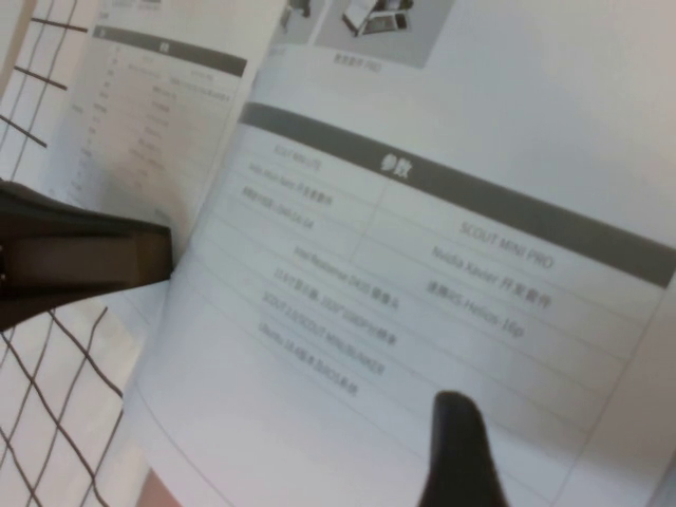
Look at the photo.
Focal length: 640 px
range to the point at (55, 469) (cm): 35.9
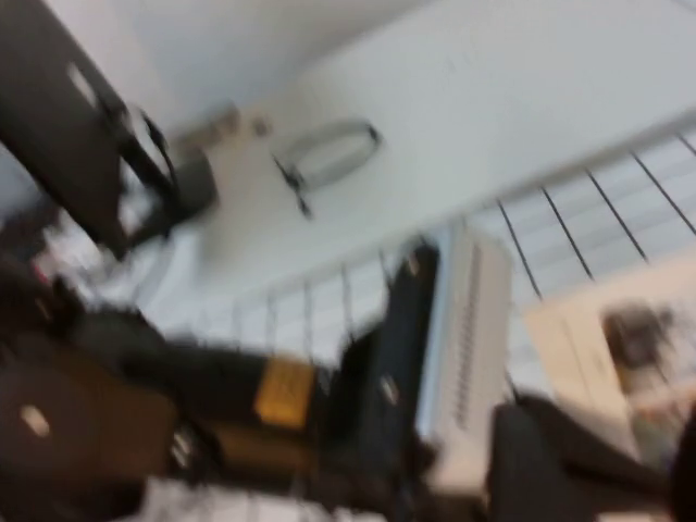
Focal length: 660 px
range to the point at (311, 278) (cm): 66.5
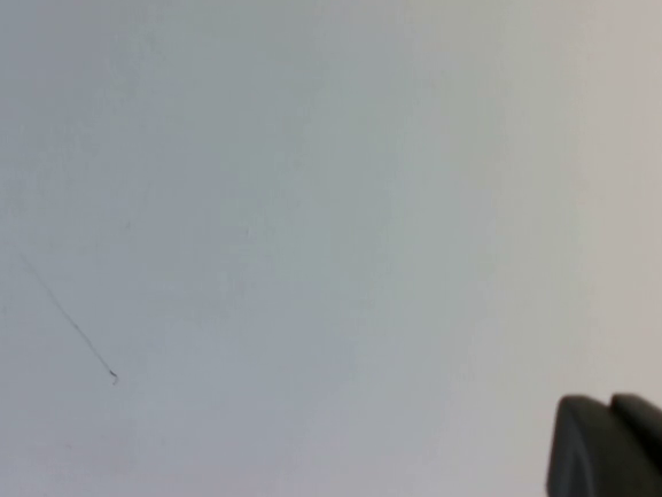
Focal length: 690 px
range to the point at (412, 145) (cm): 57.3
